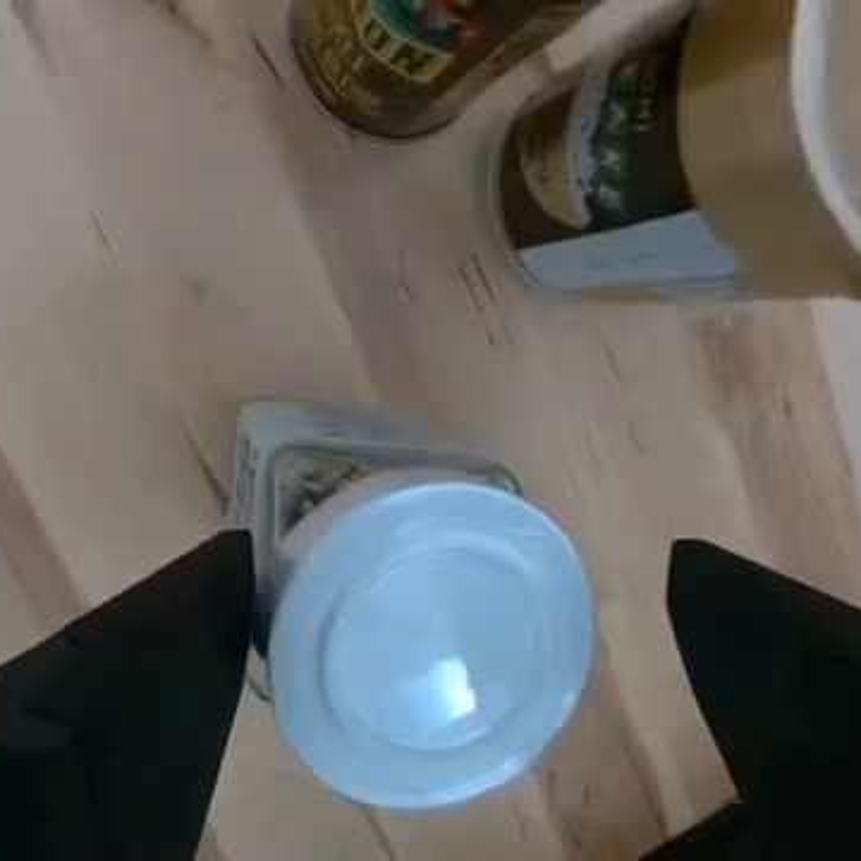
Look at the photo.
Estimate the left/right move needed to align the gripper with the white-lidded jar at (424, 594).
=> 0.007 m to the left
Find the distance between the white-lidded jar at (424, 594) and the camera.
=> 0.100 m
